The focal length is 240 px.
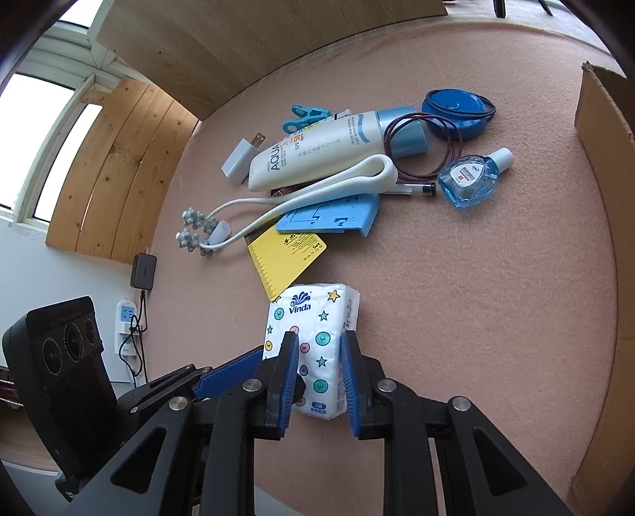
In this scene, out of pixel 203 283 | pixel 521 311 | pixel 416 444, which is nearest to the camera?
pixel 416 444

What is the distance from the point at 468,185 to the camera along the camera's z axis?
0.111m

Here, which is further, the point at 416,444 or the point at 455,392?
the point at 455,392

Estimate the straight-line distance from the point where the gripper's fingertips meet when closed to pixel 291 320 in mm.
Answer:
21

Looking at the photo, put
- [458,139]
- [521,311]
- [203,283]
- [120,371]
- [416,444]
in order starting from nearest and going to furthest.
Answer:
1. [416,444]
2. [521,311]
3. [458,139]
4. [203,283]
5. [120,371]

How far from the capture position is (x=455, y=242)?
127mm

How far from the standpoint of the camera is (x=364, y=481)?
12.3 centimetres

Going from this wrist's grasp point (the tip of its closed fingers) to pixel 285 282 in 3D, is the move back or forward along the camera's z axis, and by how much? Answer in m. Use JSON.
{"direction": "forward", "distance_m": 0.021}

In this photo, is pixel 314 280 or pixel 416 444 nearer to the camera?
pixel 416 444

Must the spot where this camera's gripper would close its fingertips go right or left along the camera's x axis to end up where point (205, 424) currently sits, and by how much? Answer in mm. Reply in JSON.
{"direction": "left", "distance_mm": 38}

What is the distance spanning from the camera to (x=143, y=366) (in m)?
0.363

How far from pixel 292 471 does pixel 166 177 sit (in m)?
0.569

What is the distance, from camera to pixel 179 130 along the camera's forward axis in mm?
438

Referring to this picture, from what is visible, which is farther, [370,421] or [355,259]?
[355,259]

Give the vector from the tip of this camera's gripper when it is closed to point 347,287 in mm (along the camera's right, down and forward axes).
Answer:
(14, -30, 1)

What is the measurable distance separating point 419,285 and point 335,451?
127mm

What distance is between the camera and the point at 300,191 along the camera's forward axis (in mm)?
174

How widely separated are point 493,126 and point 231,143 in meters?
0.333

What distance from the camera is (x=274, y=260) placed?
0.167 metres

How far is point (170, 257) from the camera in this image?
0.349 metres

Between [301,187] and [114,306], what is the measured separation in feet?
1.570

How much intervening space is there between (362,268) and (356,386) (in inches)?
3.61

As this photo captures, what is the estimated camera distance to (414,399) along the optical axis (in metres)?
0.070

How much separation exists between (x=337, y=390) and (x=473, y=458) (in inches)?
3.33

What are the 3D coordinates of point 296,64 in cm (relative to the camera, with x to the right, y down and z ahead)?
(-3.5, -32.8, 27.6)

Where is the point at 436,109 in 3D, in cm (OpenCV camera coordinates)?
(8.2, -11.5, 12.7)

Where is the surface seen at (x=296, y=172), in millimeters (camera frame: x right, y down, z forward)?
(-16, -75, 167)
